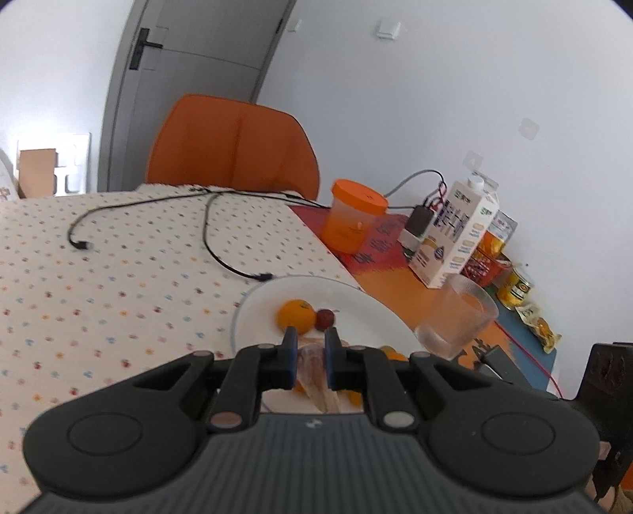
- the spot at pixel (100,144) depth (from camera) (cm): 116.5
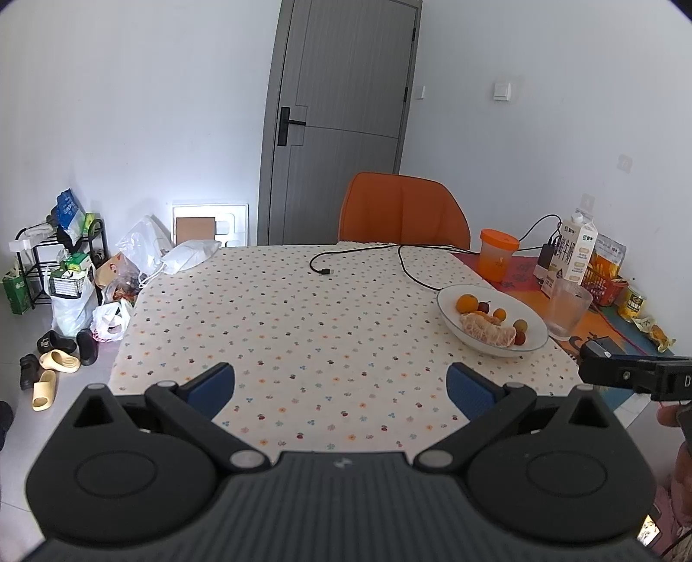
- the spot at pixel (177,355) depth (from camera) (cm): 36.7
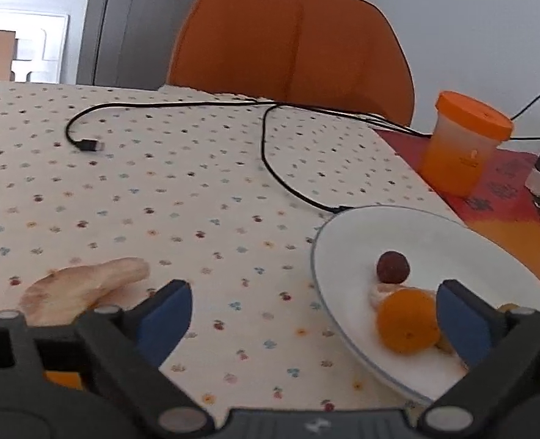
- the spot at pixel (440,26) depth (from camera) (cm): 109.2
